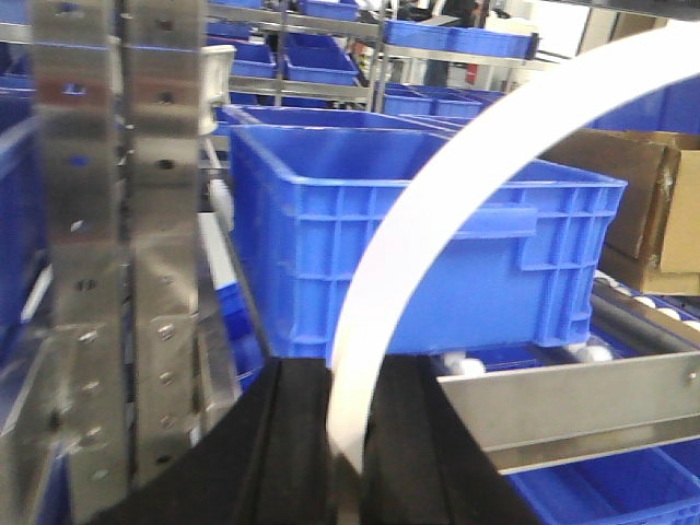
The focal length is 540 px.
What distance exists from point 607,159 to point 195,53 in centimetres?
66.5

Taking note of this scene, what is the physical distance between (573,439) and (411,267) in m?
0.466

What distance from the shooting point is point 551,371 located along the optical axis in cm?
46.6

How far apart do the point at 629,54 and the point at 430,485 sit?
0.273ft

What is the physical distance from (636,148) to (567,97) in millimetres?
750

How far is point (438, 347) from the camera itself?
51.4 cm

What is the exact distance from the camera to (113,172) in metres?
0.390

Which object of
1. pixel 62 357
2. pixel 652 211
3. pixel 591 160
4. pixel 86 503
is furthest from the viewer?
pixel 591 160

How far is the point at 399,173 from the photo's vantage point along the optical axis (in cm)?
85.0

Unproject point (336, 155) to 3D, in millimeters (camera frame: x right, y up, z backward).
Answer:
(-4, 125, -827)

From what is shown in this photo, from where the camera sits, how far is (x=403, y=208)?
109mm

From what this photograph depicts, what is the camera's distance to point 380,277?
0.111m

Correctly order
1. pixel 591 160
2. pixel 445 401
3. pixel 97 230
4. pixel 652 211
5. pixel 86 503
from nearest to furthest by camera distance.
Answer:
pixel 445 401 → pixel 97 230 → pixel 86 503 → pixel 652 211 → pixel 591 160

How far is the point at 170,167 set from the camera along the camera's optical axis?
1.330 feet

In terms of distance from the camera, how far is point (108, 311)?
1.426ft

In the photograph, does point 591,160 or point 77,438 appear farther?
point 591,160

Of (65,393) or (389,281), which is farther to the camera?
(65,393)

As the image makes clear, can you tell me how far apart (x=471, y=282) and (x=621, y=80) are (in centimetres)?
41.3

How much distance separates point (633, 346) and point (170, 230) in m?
0.523

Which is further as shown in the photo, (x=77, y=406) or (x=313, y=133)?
(x=313, y=133)

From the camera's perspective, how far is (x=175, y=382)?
51.8cm

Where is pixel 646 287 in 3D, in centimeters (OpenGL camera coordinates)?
(39.5, -6.3, -70.6)

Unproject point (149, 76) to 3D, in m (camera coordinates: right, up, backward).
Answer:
(-0.130, 0.111, -0.375)
